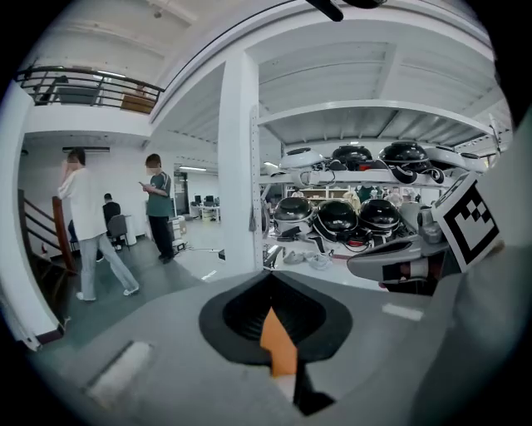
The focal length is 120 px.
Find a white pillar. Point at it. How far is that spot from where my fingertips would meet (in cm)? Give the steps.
Where the fingertips would meet: at (277, 268), depth ≈ 11.0 cm
White pillar: at (237, 153), depth ≈ 76.1 cm
Forward = object depth - fingertip depth = 76.1 - 11.0 = 65.1 cm
Right of the fingertips ≈ -21.0 cm
Down from the fingertips ≈ -42.5 cm
Total distance = √(forward² + right² + down²) = √(65.1² + (-21.0)² + (-42.5)²) = 80.5 cm
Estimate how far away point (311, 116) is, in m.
0.662
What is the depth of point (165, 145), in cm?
264.1
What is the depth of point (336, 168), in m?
0.609
